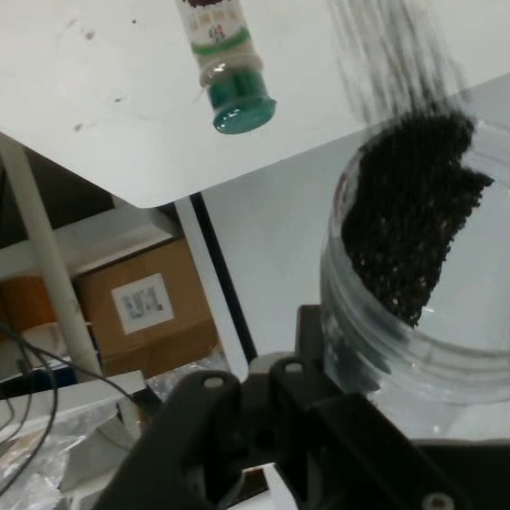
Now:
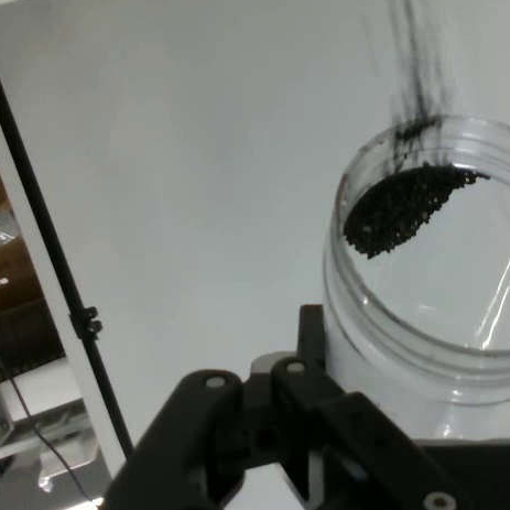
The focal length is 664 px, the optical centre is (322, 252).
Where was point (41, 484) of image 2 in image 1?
out of view
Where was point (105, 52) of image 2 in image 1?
[302, 210]
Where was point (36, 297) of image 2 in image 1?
hidden
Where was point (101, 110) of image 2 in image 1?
[299, 260]
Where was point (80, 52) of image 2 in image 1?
[282, 212]
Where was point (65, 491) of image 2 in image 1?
out of view
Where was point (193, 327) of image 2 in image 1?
hidden
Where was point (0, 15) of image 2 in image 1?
[217, 188]
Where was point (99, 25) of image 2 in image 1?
[297, 188]
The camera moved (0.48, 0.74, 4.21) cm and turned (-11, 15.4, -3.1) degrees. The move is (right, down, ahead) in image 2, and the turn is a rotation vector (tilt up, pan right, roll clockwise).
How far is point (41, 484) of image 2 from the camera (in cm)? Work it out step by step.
Same point in image 1: out of view, so can't triangulate
Depth by eye ≈ 300.7 cm
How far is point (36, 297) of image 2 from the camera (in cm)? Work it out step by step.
Same point in image 1: hidden, so can't triangulate
Depth by eye ≈ 170.4 cm
